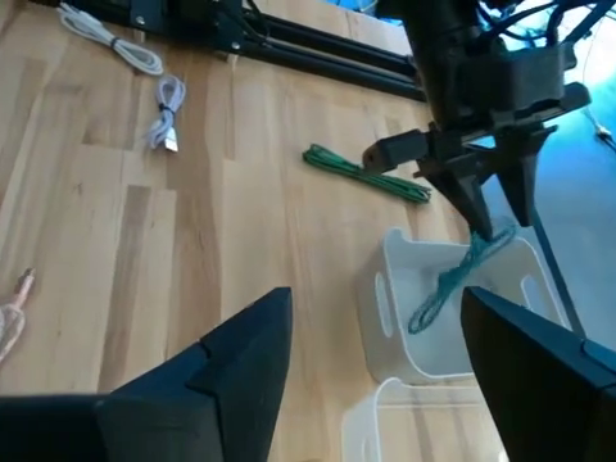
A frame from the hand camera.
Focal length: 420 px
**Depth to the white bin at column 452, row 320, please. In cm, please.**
Depth: 45.1 cm.

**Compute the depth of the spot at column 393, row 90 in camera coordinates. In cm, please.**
The camera is 61.7 cm from the spot at column 393, row 90.

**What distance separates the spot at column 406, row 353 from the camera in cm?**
That's 32.7 cm.

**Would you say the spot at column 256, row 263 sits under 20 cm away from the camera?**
no

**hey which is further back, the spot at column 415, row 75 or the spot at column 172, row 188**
The spot at column 415, row 75 is more distant.

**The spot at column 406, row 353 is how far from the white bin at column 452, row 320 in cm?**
Close to 14.9 cm.

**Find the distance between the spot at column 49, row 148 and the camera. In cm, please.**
It's 39.8 cm away.

